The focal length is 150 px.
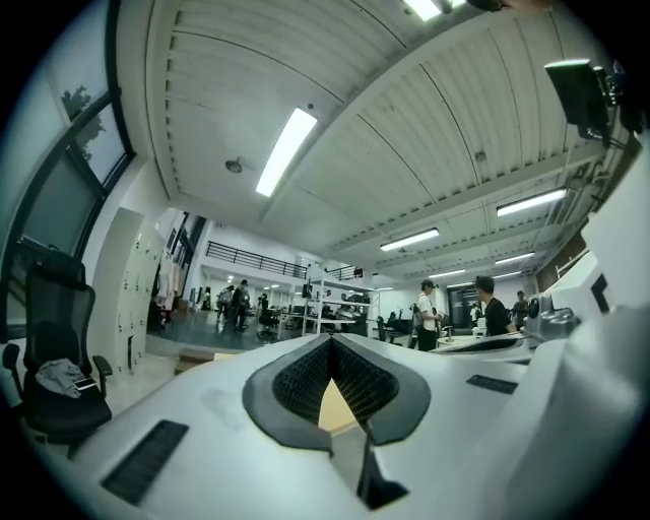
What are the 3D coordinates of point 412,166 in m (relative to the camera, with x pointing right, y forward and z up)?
(1.012, 1.529, 1.117)

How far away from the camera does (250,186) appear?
2.056m

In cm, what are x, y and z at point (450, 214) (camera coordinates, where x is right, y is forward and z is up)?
(210.4, 217.5, 77.1)

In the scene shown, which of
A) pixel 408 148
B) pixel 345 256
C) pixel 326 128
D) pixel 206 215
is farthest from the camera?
pixel 345 256

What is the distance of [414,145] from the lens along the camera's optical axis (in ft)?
4.196

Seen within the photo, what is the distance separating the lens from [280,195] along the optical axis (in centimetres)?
199.9

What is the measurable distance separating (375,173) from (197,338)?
13.523 feet

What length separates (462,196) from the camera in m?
1.685

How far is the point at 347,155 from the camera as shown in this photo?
5.060 ft

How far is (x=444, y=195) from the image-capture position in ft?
6.051

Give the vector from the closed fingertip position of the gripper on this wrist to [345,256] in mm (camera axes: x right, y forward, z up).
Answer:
(487, 4073, 140)

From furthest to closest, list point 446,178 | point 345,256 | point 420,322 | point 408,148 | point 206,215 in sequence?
point 345,256
point 206,215
point 420,322
point 446,178
point 408,148

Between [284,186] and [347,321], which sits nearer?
[284,186]

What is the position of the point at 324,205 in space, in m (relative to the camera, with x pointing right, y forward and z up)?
(-0.054, 2.441, 0.887)

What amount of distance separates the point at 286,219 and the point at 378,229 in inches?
70.42

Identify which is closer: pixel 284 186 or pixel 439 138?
pixel 439 138

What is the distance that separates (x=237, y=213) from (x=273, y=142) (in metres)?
1.824

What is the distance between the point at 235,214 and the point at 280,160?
6.471 feet

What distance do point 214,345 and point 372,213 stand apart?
12.137 ft

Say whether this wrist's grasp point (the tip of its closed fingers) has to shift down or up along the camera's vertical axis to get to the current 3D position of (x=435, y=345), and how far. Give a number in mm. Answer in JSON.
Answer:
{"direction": "down", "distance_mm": 1259}

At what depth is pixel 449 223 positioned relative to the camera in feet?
7.963

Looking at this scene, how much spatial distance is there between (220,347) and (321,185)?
3.229 meters

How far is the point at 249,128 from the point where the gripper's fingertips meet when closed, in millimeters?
1979

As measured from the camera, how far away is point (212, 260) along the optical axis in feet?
15.546

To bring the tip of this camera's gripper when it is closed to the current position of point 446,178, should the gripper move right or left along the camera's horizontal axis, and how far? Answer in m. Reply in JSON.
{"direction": "right", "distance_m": 1.533}

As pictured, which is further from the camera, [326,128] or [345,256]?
[345,256]

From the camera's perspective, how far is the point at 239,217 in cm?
274.0
